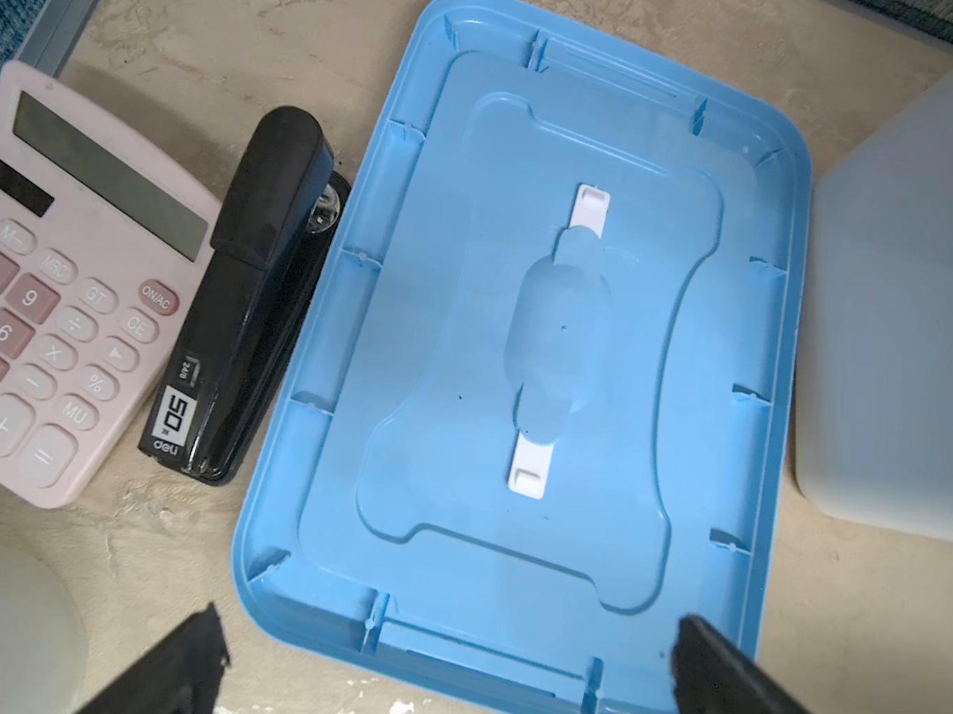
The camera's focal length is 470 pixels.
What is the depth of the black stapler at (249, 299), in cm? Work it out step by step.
Real span ≈ 14.4 cm
Opposite edges: (187, 474), (314, 118)
Apparent span = √((314 − 187)² + (474 − 118)²) = 378 px
Distance = focal length × real span / apparent span = 470 × 14.4 / 378 = 17.9 cm
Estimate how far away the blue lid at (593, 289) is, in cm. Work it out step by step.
Real span ≈ 33.8 cm
Opposite edges: (460, 697), (668, 60)
Apparent span = √((668 − 460)² + (697 − 60)²) = 670 px
Distance = focal length × real span / apparent span = 470 × 33.8 / 670 = 23.7 cm
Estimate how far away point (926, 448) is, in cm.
18.9
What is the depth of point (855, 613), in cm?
24.8
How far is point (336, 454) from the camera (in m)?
0.221
